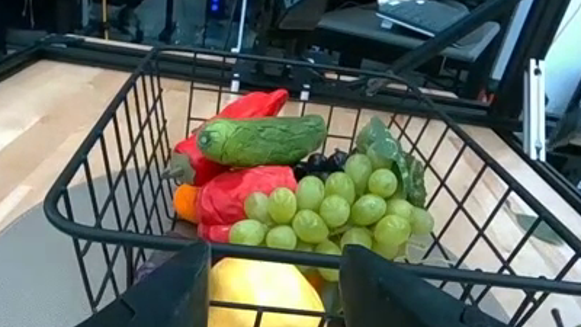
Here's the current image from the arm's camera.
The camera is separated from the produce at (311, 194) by 300 mm.
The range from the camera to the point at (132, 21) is 2947 mm.
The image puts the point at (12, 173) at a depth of 432 mm.
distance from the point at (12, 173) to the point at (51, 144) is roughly 80 mm
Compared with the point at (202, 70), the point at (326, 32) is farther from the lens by 228 mm.
